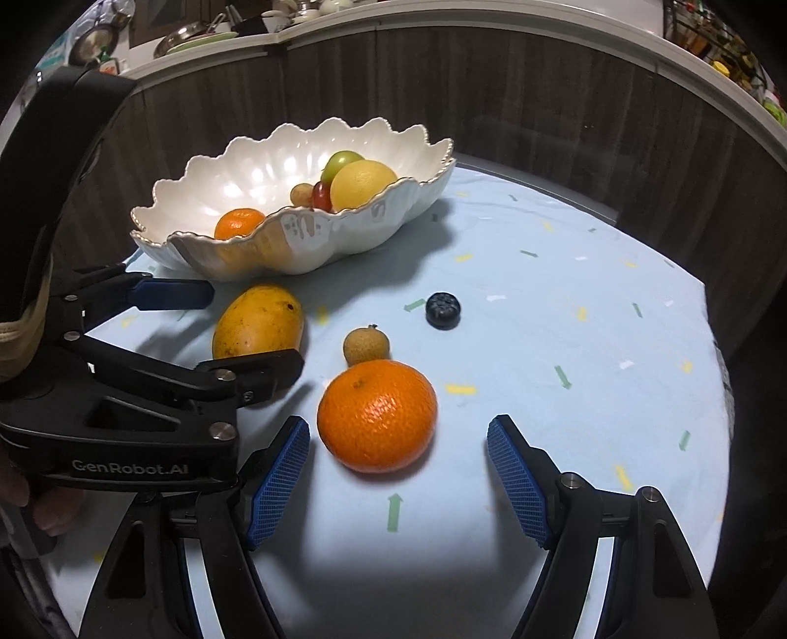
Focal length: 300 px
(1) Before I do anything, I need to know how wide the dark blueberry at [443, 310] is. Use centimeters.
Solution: roughly 2.1 centimeters
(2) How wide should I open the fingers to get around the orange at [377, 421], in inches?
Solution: My estimate is 1.8 inches.
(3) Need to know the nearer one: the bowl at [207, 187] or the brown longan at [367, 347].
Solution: The closer one is the brown longan.
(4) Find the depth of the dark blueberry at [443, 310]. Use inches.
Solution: The camera is 6.7 inches from the dark blueberry at [443, 310].
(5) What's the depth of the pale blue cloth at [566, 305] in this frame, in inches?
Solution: It's roughly 7.3 inches from the lens.
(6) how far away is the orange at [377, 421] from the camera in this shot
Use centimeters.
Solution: Approximately 9.9 centimeters.
